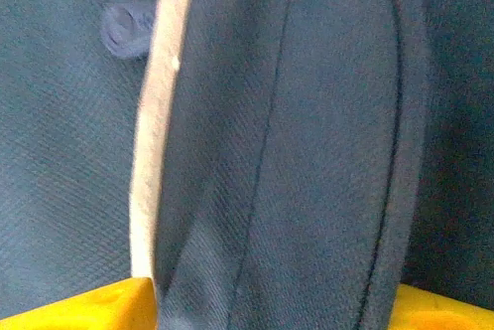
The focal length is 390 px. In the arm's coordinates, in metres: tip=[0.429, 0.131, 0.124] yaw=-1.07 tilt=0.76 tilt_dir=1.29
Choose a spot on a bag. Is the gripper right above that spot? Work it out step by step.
Bag: at (304, 107)
Where the gripper would land: (249, 294)
Offset right in the picture ≈ 0.019 m
Offset up in the picture ≈ 0.042 m
Picture right, in the arm's axes = (cos(yaw), sin(yaw)) = (cos(-1.07), sin(-1.07)) = (0.480, -0.877)
Picture up, in the arm's axes = (-sin(yaw), cos(yaw)) = (0.877, 0.480)
Move = offset right · picture right + offset up · picture up = 0.019 · (0.480, -0.877) + 0.042 · (0.877, 0.480) = (0.046, 0.003) m
Goal = tip + move = (0.429, 0.131) + (0.046, 0.003) = (0.475, 0.134) m
Distance to move = √(0.046² + 0.003²) = 0.046 m
Lined up (within 0.02 m)? 0.046 ≥ 0.02, so no
